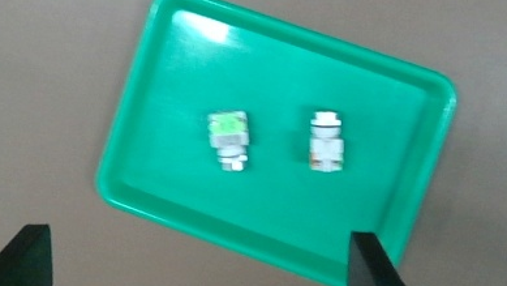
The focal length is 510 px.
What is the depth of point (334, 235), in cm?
56.3
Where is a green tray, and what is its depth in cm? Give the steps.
Location: (211, 55)
Opposite edges: (124, 92), (423, 192)
Span in the image = sqrt((423 - 124)^2 + (192 - 92)^2) = 315 px
Actual span: about 33.9 cm
Depth = focal length * actual span / span in the image = 510 * 33.9 / 315 = 54.9 cm
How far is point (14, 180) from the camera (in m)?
0.589
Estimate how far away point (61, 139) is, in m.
0.583
